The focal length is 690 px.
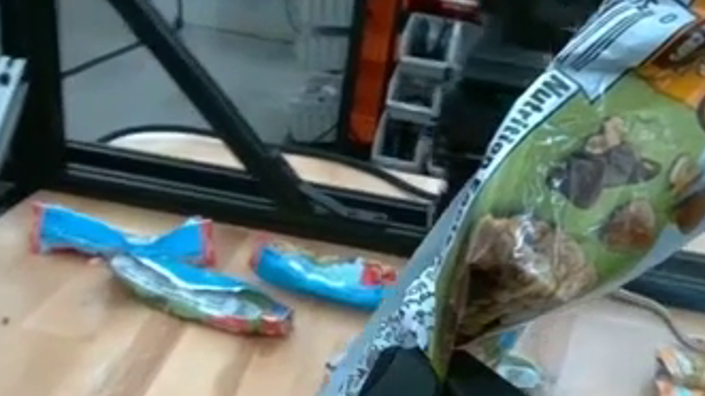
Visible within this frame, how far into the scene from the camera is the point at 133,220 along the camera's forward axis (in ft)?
1.753

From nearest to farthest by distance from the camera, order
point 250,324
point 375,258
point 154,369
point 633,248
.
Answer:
point 633,248 < point 154,369 < point 250,324 < point 375,258

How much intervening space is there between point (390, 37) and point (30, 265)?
6.256 feet

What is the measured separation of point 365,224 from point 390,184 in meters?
0.114

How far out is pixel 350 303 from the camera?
45.9cm

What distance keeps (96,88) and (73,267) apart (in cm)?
296.5

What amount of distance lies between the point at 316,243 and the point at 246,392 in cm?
18.0

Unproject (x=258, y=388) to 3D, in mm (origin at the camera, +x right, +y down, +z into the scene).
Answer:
(-52, 107, 379)

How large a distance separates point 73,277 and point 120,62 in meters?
3.369

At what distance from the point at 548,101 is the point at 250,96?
3.120 metres

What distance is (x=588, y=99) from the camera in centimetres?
9.8

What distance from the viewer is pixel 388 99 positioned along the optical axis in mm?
2262

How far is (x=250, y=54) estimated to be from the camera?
12.186 ft

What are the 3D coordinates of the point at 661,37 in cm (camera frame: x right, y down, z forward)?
(4.3, -2.2, 9.5)

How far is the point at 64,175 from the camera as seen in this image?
0.559 meters

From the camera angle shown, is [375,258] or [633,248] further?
[375,258]

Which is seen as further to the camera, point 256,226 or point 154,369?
point 256,226

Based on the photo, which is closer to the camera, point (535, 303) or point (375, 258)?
point (535, 303)

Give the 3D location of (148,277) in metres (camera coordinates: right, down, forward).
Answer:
(-0.130, 0.052, 0.439)

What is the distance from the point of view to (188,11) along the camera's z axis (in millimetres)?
3838

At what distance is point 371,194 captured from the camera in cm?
59.3

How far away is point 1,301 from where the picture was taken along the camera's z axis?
0.419m

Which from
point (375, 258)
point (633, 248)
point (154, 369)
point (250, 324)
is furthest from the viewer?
point (375, 258)
